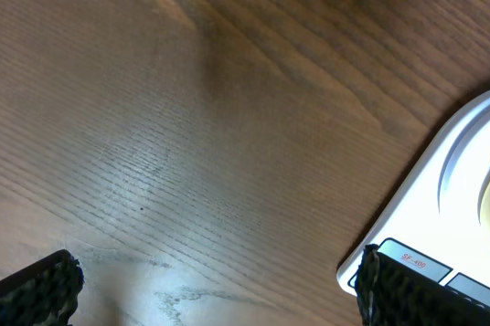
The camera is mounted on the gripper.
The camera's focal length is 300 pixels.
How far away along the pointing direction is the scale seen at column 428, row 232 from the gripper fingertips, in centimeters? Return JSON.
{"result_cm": 11.3}
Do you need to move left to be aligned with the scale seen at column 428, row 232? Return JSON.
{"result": false}
